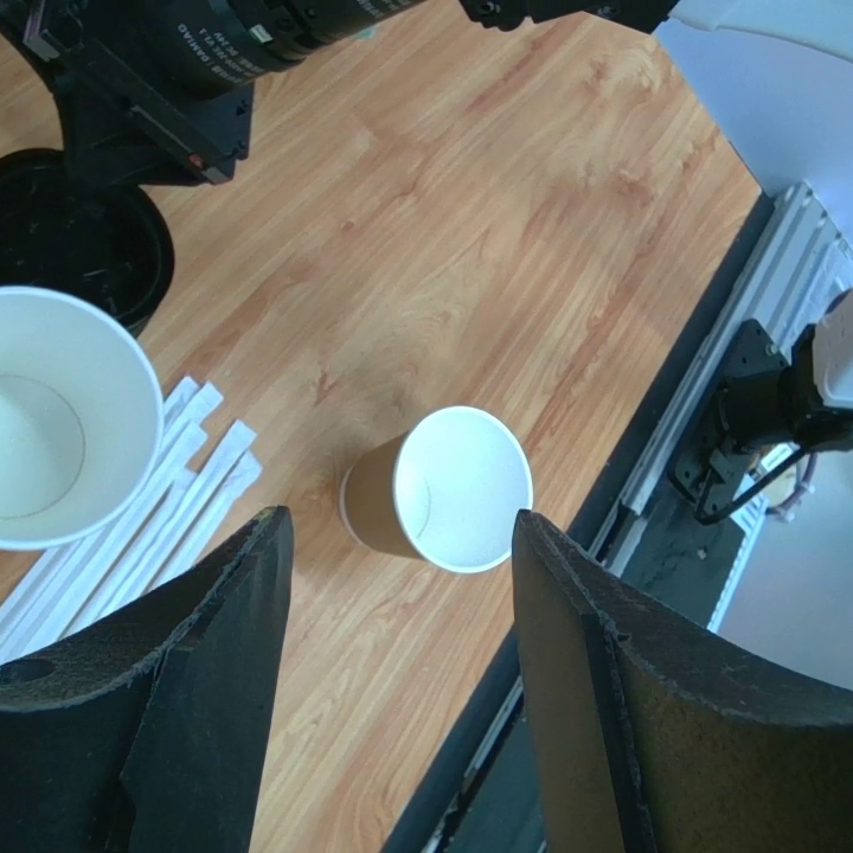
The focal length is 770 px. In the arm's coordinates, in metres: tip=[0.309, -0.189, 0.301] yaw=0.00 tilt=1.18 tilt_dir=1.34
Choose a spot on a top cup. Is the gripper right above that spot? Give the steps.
Top cup: pixel (18, 395)
Spot straight below the gripper: (126, 583)
Gap right in the image: about -0.064 m
Gap up in the image: about 0.076 m
Image right, in the arm's axes = (cos(yaw), sin(yaw)) = (cos(0.00), sin(0.00)) = (1.000, 0.000)
Image up, in the arm's axes = (-sin(yaw), cos(yaw)) = (0.000, 1.000)
Move = gap right * image right + gap up * image up = -0.064 * (1.000, 0.000) + 0.076 * (0.000, 1.000) = (-0.064, 0.076) m
Target = tip + move = (0.309, -0.189) + (-0.064, 0.076) = (0.245, -0.113) m
Distance to move = sqrt((-0.064)^2 + 0.076^2) = 0.099 m
Lined up (within 0.02 m)? 0.099 >= 0.02, so no
